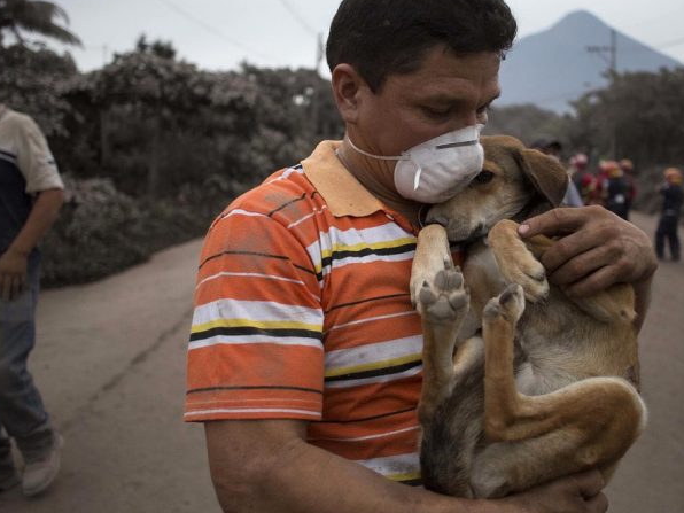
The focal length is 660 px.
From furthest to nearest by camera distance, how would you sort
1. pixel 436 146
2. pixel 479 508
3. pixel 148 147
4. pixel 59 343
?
pixel 148 147, pixel 59 343, pixel 436 146, pixel 479 508

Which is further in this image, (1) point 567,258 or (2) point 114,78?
(2) point 114,78

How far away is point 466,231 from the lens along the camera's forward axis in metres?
2.01

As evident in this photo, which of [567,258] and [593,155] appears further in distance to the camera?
[593,155]

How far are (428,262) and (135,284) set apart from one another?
10.3 m

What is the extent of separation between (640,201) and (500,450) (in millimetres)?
31002

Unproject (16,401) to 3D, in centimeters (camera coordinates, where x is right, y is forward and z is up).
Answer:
(-199, 407, -88)

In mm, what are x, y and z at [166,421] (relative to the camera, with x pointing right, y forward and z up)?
(-1465, 5551, -1383)

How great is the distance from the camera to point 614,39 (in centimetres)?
4627

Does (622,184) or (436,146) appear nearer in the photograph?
(436,146)

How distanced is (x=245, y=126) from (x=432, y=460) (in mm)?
20509

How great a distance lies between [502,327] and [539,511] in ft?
1.49

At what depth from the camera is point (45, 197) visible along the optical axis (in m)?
4.21

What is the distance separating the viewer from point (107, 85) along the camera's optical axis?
1673cm

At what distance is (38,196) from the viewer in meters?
4.23

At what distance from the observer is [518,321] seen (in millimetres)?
1974

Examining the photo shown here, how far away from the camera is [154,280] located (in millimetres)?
11337

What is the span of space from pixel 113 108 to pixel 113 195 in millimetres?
6750

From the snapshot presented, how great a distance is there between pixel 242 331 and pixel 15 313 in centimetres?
329

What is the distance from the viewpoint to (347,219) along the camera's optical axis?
1542mm

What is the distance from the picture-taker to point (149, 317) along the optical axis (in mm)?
8814

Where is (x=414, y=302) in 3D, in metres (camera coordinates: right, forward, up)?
(0.17, 1.53, -0.11)

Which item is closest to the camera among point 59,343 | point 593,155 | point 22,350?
point 22,350
